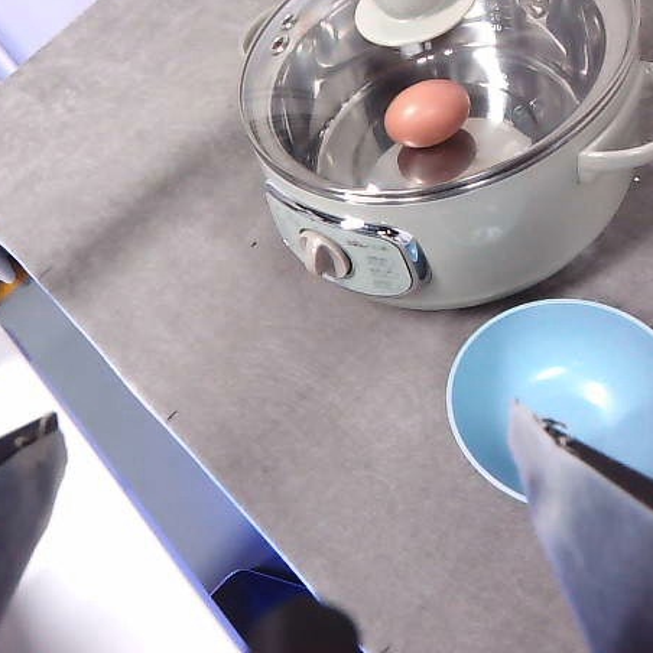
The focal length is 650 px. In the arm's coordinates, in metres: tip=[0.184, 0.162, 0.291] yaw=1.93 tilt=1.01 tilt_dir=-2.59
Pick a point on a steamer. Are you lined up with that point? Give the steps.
Steamer: at (457, 249)
Spot straight below the gripper: (432, 638)
Gap right in the image: about 0.044 m
Gap up in the image: about 0.181 m
Image right, in the arm's axes = (cos(yaw), sin(yaw)) = (cos(1.93), sin(1.93)) = (-0.352, 0.936)
Image up, in the arm's axes = (-sin(yaw), cos(yaw)) = (-0.936, -0.352)
Move = gap right * image right + gap up * image up = 0.044 * (-0.352, 0.936) + 0.181 * (-0.936, -0.352) = (-0.185, -0.023) m
New position = tip + move = (0.184, 0.162) + (-0.185, -0.023) = (-0.001, 0.139) m
Distance to move = sqrt((-0.185)^2 + (-0.023)^2) = 0.186 m
Lined up (within 0.02 m)? 0.186 >= 0.02, so no
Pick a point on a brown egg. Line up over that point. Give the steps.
Brown egg: at (426, 111)
Spot straight below the gripper: (432, 638)
Gap right in the image: about 0.039 m
Gap up in the image: about 0.291 m
Image right, in the arm's axes = (cos(yaw), sin(yaw)) = (cos(1.93), sin(1.93)) = (-0.352, 0.936)
Image up, in the arm's axes = (-sin(yaw), cos(yaw)) = (-0.936, -0.352)
Move = gap right * image right + gap up * image up = 0.039 * (-0.352, 0.936) + 0.291 * (-0.936, -0.352) = (-0.286, -0.066) m
New position = tip + move = (0.184, 0.162) + (-0.286, -0.066) = (-0.102, 0.096) m
Distance to move = sqrt((-0.286)^2 + (-0.066)^2) = 0.294 m
Lined up already (within 0.02 m)? 0.294 >= 0.02, so no
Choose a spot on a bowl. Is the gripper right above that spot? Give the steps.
Bowl: at (571, 395)
Spot straight below the gripper: (432, 638)
Gap right in the image: about 0.096 m
Gap up in the image: about 0.123 m
Image right, in the arm's axes = (cos(yaw), sin(yaw)) = (cos(1.93), sin(1.93)) = (-0.352, 0.936)
Image up, in the arm's axes = (-sin(yaw), cos(yaw)) = (-0.936, -0.352)
Move = gap right * image right + gap up * image up = 0.096 * (-0.352, 0.936) + 0.123 * (-0.936, -0.352) = (-0.149, 0.047) m
New position = tip + move = (0.184, 0.162) + (-0.149, 0.047) = (0.035, 0.209) m
Distance to move = sqrt((-0.149)^2 + 0.047^2) = 0.156 m
Lined up (within 0.02 m)? 0.156 >= 0.02, so no
